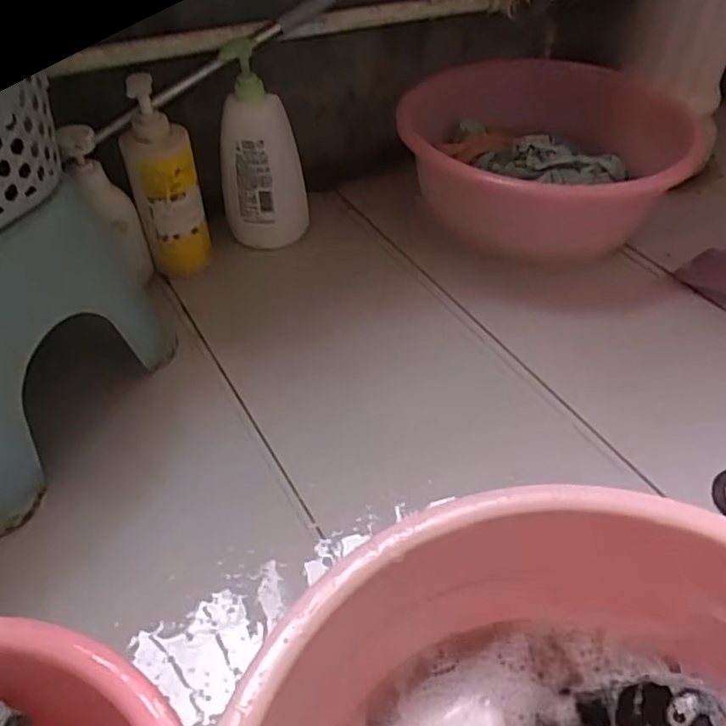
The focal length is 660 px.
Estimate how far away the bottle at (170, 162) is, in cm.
81.0
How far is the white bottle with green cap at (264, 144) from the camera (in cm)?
86.9
